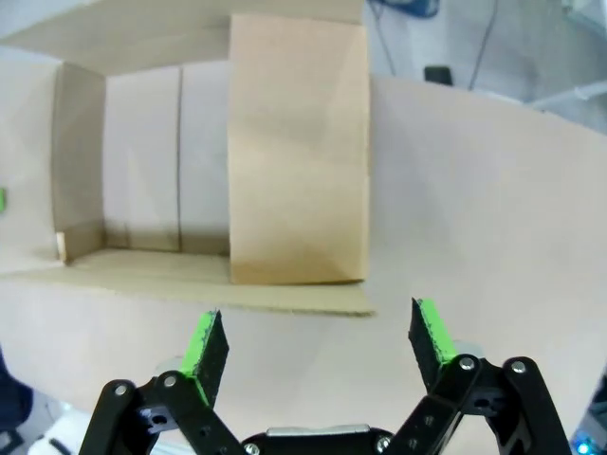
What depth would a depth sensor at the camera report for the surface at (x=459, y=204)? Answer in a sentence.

The camera sees the surface at (x=459, y=204) at a depth of 40.0 cm.

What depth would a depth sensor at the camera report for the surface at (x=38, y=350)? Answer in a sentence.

The camera sees the surface at (x=38, y=350) at a depth of 49.4 cm.

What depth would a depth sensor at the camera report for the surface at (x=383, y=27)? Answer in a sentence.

The camera sees the surface at (x=383, y=27) at a depth of 114.0 cm.

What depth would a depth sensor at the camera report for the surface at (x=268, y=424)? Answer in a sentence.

The camera sees the surface at (x=268, y=424) at a depth of 47.0 cm.

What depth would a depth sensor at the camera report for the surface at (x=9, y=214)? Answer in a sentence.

The camera sees the surface at (x=9, y=214) at a depth of 27.3 cm.

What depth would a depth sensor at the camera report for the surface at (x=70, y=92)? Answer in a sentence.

The camera sees the surface at (x=70, y=92) at a depth of 33.7 cm.

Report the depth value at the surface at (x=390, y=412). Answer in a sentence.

Measured from the camera, the surface at (x=390, y=412) is 45.0 cm away.

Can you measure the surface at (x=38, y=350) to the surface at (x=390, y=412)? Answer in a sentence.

The Euclidean distance from the surface at (x=38, y=350) to the surface at (x=390, y=412) measures 63.6 cm.

